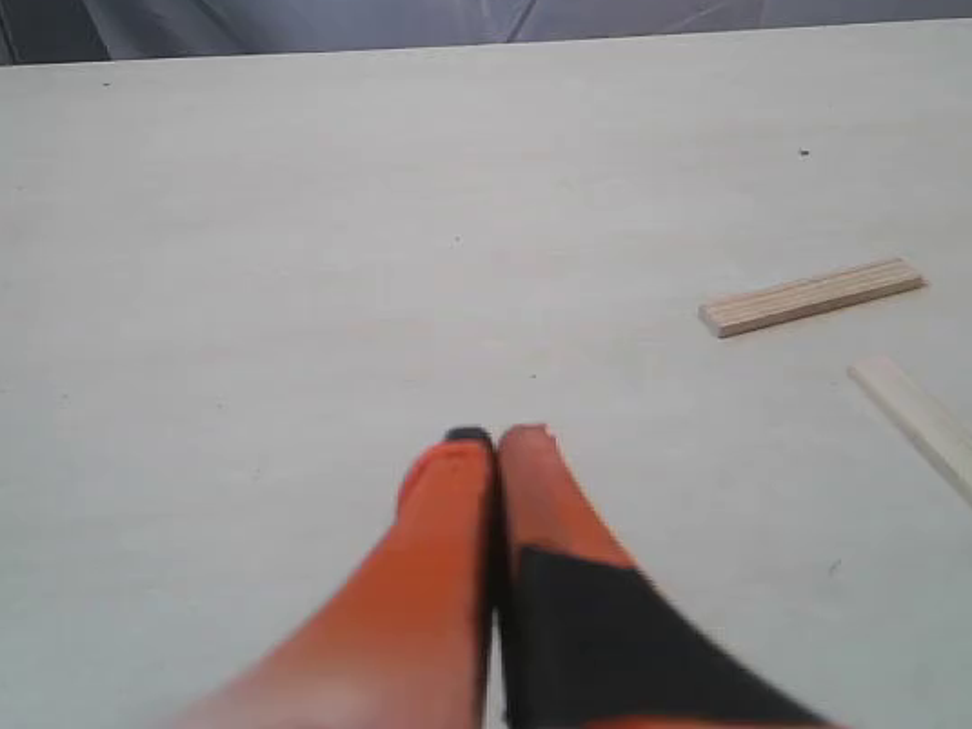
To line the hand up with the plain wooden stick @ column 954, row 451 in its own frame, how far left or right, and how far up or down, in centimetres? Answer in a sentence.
The in-plane displacement from the gripper axis to the plain wooden stick @ column 954, row 451 amounts to 17.6 cm right and 12.1 cm down.
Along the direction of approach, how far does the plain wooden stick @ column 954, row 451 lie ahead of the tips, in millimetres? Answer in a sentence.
The fingertips would draw level with the plain wooden stick @ column 954, row 451 after a forward move of 196 mm.
